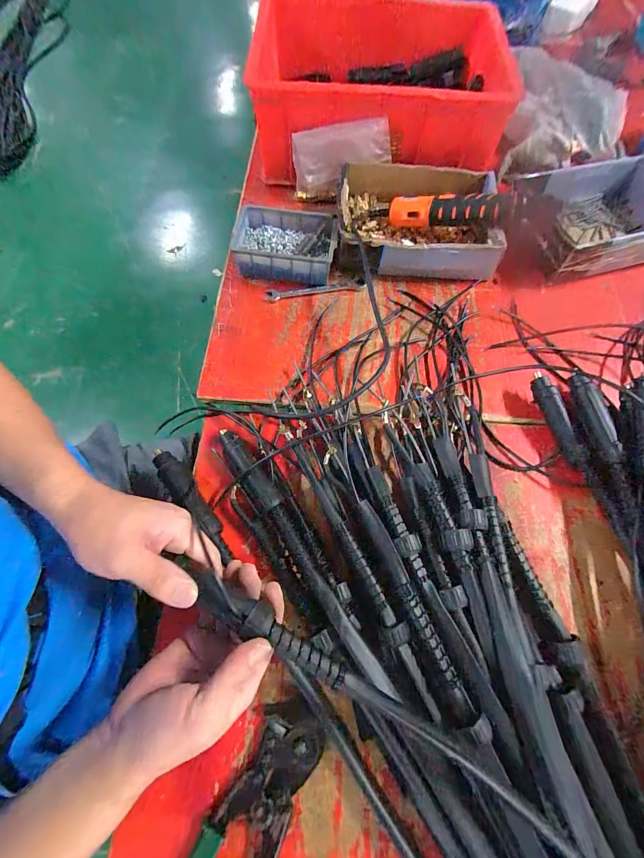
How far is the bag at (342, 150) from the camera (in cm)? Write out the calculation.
Edge pixels: (292, 159), (391, 159)
Physical size across the view ≈ 15.7 cm
Size in the image = 391 - 292 = 99 px
Focal length ≈ 350 px
Depth = focal length · physical size / size in the image = 350 · 15.7 / 99 = 55.5 cm
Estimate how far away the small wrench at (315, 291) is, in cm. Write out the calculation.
Edge pixels: (265, 297), (365, 285)
Physical size across the view ≈ 15.0 cm
Size in the image = √((365 - 265)² + (297 - 285)²) = 101 px
Depth = focal length · physical size / size in the image = 350 · 15.0 / 101 = 52.0 cm
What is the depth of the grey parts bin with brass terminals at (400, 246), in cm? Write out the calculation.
Edge pixels: (339, 235), (505, 235)
Physical size across the view ≈ 26.0 cm
Size in the image = 505 - 339 = 166 px
Depth = focal length · physical size / size in the image = 350 · 26.0 / 166 = 54.8 cm
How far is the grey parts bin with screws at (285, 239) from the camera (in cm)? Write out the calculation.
Edge pixels: (230, 245), (336, 245)
Physical size across the view ≈ 15.9 cm
Size in the image = 336 - 230 = 106 px
Depth = focal length · physical size / size in the image = 350 · 15.9 / 106 = 52.5 cm
